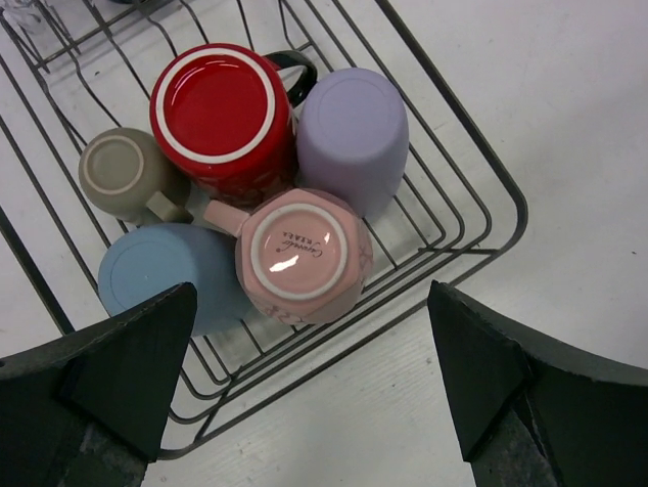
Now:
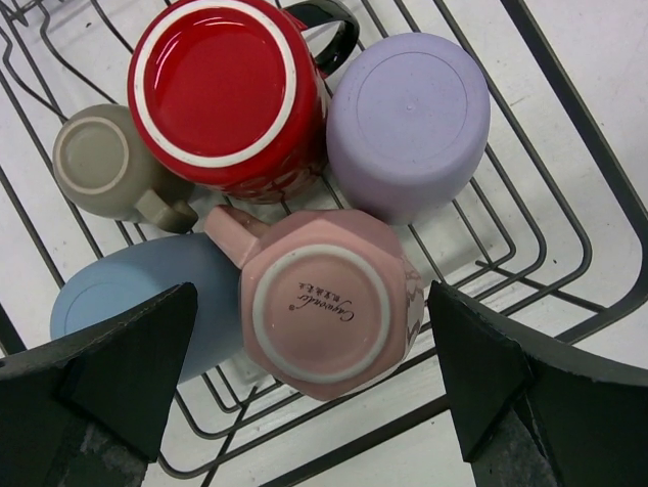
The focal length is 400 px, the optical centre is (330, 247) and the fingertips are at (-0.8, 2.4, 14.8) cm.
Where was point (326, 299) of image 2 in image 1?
[302, 242]
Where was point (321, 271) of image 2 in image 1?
[298, 223]
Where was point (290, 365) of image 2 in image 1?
[280, 290]
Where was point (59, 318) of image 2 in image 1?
[105, 276]
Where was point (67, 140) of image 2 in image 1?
[93, 153]
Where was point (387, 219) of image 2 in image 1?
[345, 198]
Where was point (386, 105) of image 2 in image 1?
[337, 113]
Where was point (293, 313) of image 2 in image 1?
[280, 254]
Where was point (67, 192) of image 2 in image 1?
[90, 197]
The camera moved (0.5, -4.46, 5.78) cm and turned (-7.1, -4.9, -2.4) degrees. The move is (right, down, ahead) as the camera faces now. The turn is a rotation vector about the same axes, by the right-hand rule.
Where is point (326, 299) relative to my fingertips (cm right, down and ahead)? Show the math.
Same point in image 1: (302, 242)
Lens distortion: small
Without the rotation = (302, 242) rotated by (7.1, 4.9, 2.4) degrees = (337, 192)
Parallax in y = 192 - 299 = -107 px
Pixels from centre = 192 - 247 = -55 px
Depth = (focal length * move down - pixels from centre * move ahead) / parallax = (400 * (-4.46) - (-55) * 5.78) / (-107) = (-1784 - (-317.9)) / (-107) = -1466.1 / (-107) = 13.7 cm
Right of the camera = (x - centre x) * depth / focal length = (326 - 330) * 13.7 / 400 = -0.1 cm
Down from the camera = (y - centre y) * depth / focal length = (299 - 247) * 13.7 / 400 = 1.8 cm
From the fingertips = (right, down, depth) - fingertips = (-0.1, 1.8, 13.7) - (-0.8, 2.4, 14.8) = (0.7, -0.6, -1.1) cm
Would the fingertips close on that exact spot? maybe
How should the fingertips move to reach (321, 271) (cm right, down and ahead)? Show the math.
Same point in image 1: (298, 223)
Lens distortion: small
Without the rotation = (298, 223) rotated by (7.1, 4.9, 2.4) degrees = (334, 172)
Parallax in y = 172 - 271 = -99 px
Pixels from centre = 172 - 247 = -75 px
Depth = (focal length * move down - pixels from centre * move ahead) / parallax = (400 * (-4.46) - (-75) * 5.78) / (-99) = (-1784 - (-433.5)) / (-99) = -1350.5 / (-99) = 13.6 cm
Right of the camera = (x - centre x) * depth / focal length = (321 - 330) * 13.6 / 400 = -0.3 cm
Down from the camera = (y - centre y) * depth / focal length = (271 - 247) * 13.6 / 400 = 0.8 cm
From the fingertips = (right, down, depth) - fingertips = (-0.3, 0.8, 13.6) - (-0.8, 2.4, 14.8) = (0.5, -1.6, -1.2) cm
Would the fingertips close on that exact spot? no
